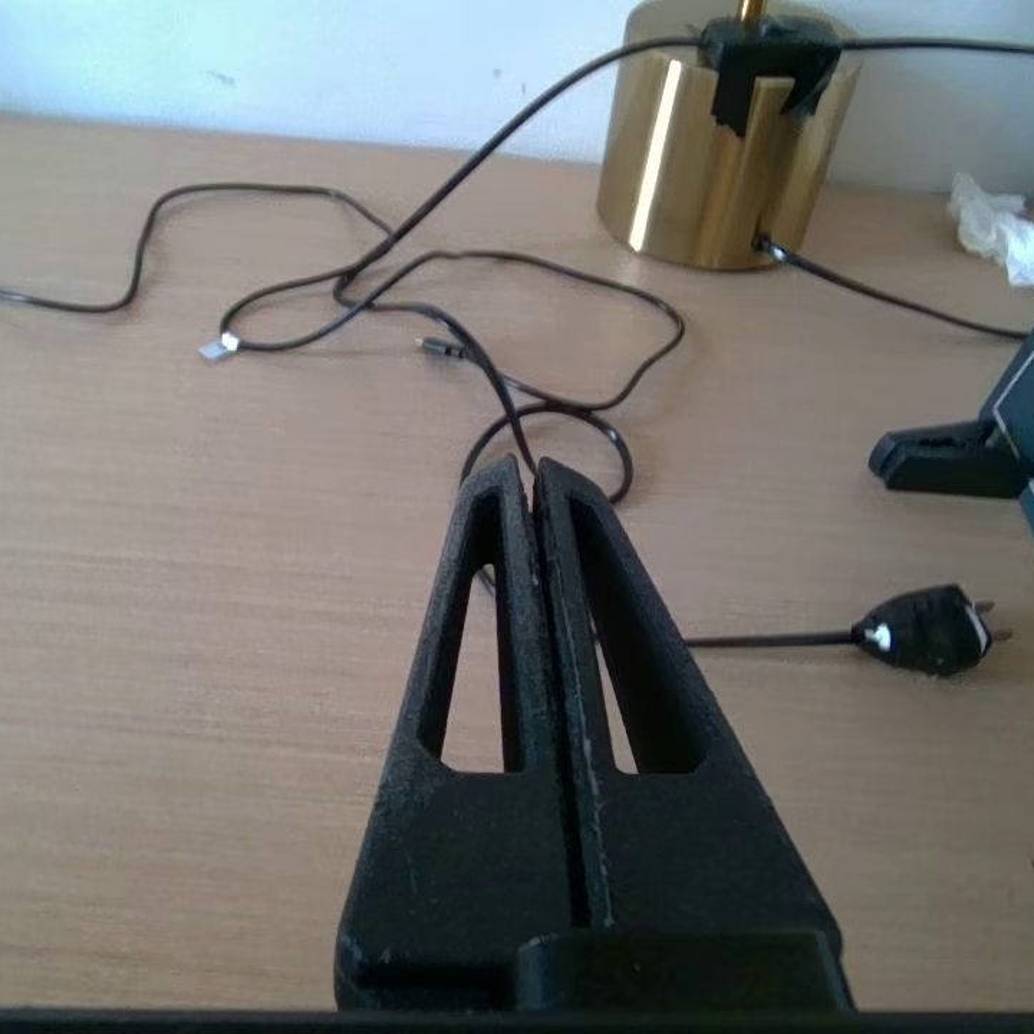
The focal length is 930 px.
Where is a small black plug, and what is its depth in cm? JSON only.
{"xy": [922, 634], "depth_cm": 33.7}
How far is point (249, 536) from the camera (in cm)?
36.3
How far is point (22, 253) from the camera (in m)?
0.48
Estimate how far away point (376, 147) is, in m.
0.58
